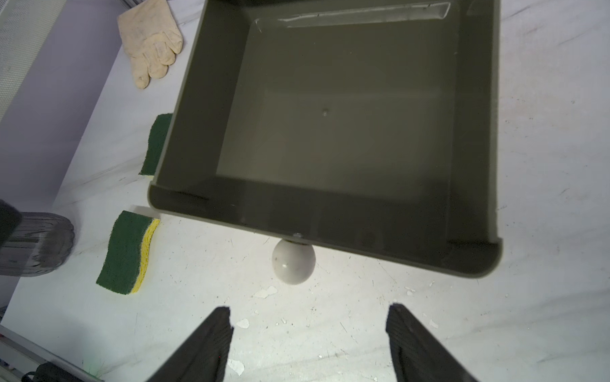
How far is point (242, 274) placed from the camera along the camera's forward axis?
32.6 cm

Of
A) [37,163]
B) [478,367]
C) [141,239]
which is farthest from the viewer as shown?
[37,163]

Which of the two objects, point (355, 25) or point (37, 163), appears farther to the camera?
point (37, 163)

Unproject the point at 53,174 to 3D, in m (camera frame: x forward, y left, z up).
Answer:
(0.470, 0.520, 0.032)

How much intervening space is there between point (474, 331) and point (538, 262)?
3.89 inches

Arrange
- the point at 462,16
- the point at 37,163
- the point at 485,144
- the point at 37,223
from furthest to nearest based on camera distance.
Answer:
1. the point at 37,163
2. the point at 37,223
3. the point at 462,16
4. the point at 485,144

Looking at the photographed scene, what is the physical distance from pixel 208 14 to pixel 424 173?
7.73 inches

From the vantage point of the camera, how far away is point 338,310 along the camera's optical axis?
28.3 centimetres

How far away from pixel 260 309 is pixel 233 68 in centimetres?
27.2

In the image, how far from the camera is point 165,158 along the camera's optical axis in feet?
0.51

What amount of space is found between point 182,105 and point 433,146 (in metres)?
0.18

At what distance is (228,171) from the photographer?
201 millimetres

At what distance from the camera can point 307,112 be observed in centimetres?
19.0

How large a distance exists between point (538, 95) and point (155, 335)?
1.986 ft

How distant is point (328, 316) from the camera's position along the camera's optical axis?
11.19 inches

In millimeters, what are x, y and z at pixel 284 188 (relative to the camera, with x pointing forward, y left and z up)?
(184, 17, 2)

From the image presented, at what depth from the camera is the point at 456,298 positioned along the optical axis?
0.841 feet

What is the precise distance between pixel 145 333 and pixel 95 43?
60.4 cm

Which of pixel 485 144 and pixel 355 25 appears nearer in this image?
pixel 485 144

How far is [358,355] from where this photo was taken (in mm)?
266

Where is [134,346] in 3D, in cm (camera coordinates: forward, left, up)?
(34.1, 25.3, -21.4)

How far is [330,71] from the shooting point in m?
0.19
